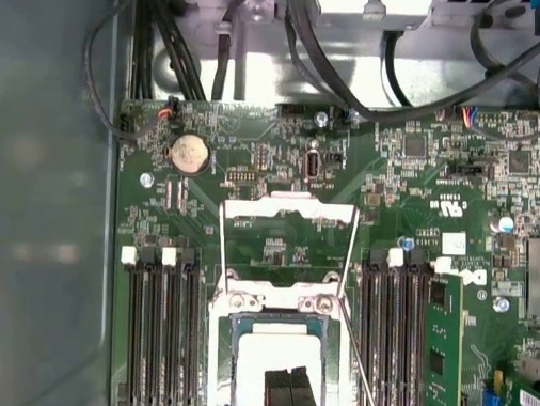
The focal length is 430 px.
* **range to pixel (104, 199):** 22.0 cm
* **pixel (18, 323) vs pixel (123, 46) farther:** Pixel (123, 46)
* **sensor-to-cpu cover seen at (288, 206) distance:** 23.0 cm
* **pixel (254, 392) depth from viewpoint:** 21.6 cm
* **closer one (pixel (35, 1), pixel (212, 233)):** Pixel (35, 1)
